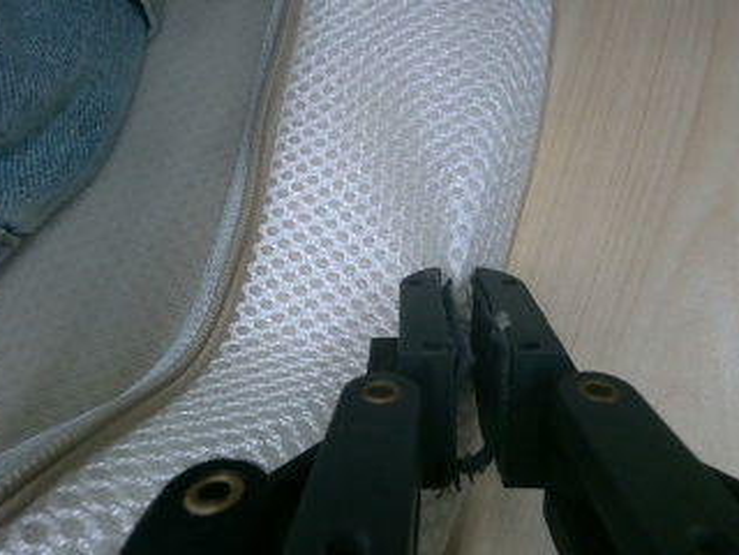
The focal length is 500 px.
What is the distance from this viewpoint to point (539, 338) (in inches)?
2.86

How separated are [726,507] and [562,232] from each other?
0.081m

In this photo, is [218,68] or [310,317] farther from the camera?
[218,68]

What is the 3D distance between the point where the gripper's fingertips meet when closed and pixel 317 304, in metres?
0.033

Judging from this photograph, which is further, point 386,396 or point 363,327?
point 363,327

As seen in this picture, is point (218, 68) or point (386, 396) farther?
point (218, 68)

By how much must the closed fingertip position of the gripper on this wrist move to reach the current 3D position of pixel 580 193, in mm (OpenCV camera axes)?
(32, -29, 9)

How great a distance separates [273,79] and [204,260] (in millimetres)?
46

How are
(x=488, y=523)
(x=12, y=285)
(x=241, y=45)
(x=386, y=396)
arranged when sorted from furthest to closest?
(x=241, y=45) > (x=12, y=285) > (x=488, y=523) > (x=386, y=396)

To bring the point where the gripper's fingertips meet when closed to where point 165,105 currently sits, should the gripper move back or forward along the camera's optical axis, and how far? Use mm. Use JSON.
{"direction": "forward", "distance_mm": 27}

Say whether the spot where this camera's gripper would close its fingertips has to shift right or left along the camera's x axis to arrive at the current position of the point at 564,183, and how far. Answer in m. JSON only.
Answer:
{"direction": "right", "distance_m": 0.029}

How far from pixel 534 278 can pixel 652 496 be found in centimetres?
7.2

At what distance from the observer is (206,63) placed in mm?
141

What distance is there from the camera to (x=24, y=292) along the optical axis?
11.0 cm

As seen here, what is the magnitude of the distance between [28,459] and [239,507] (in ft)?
0.197

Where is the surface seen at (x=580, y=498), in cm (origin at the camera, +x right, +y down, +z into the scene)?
(2.7, 2.8, 6.0)

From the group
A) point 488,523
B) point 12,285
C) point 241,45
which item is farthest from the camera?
point 241,45

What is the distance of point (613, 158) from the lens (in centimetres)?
12.3

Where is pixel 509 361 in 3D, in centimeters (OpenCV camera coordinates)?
(2.0, 1.2, 7.1)

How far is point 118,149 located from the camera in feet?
0.447

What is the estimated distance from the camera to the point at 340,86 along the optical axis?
4.64 inches

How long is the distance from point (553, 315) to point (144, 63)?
0.127 metres

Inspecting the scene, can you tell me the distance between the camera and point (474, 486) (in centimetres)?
9.0

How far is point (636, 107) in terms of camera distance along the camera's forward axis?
4.97 inches

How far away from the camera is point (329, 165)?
11.2 cm

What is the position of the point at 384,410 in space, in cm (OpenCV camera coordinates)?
(0.2, 1.7, 6.5)

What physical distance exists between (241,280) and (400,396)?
0.049 m
